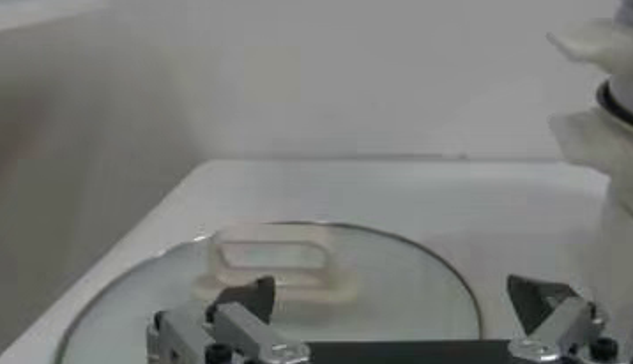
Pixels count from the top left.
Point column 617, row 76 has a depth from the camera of 32.5 cm.
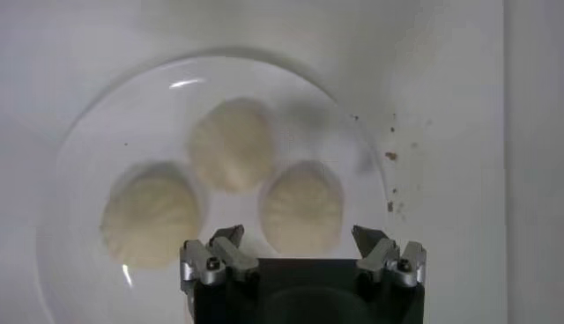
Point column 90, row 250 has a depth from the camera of 25.6 cm.
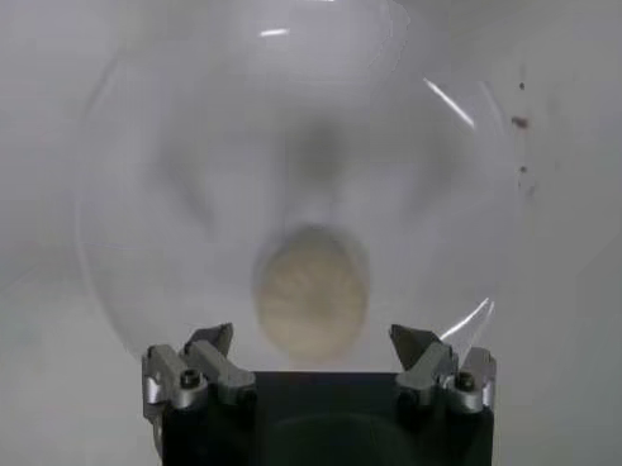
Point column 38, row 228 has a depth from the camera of 28.5 cm.
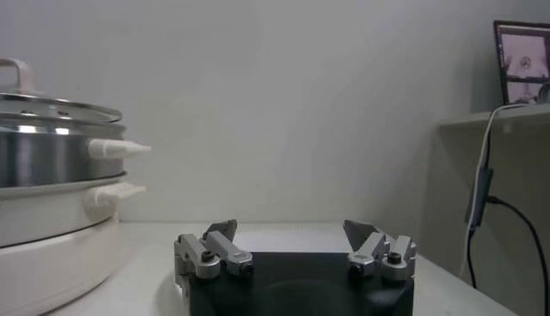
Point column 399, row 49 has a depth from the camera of 76.4 cm.
